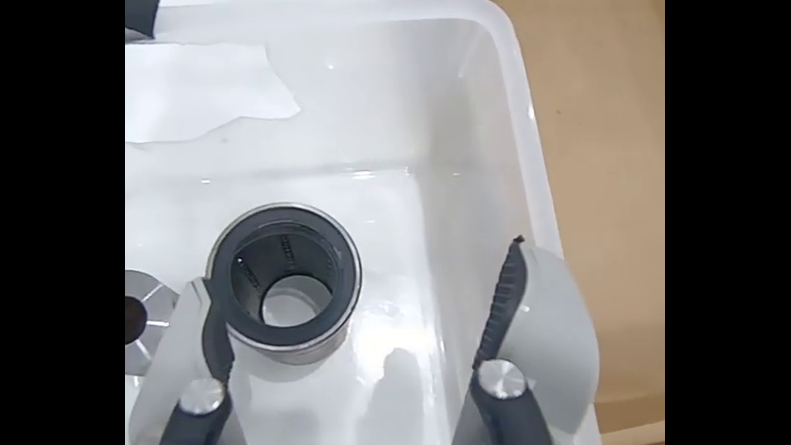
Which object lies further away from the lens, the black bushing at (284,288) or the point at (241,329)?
The black bushing at (284,288)
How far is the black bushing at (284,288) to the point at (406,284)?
58 mm
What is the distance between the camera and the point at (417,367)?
214 mm
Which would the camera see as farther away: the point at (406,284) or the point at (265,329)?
The point at (406,284)
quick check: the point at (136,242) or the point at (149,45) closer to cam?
The point at (149,45)
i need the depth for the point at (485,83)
169 mm
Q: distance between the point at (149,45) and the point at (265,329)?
101 mm
